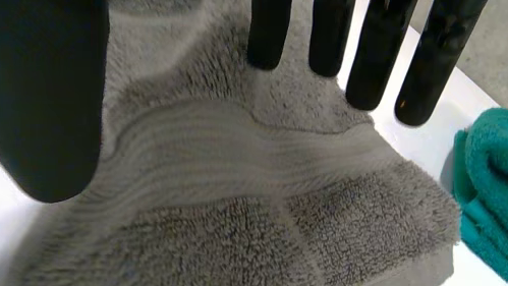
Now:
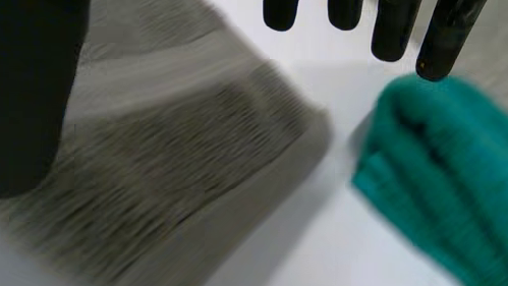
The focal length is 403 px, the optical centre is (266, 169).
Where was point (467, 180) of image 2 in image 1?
out of view
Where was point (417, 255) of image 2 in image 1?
out of view
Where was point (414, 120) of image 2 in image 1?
out of view
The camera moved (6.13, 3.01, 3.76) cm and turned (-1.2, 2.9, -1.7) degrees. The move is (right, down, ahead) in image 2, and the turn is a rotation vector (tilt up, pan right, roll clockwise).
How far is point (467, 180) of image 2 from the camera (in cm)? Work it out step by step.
Match in image 1: out of view, so can't triangulate
Depth ≈ 22.4 cm
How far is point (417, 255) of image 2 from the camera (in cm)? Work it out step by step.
Match in image 1: out of view, so can't triangulate
Depth ≈ 25.0 cm
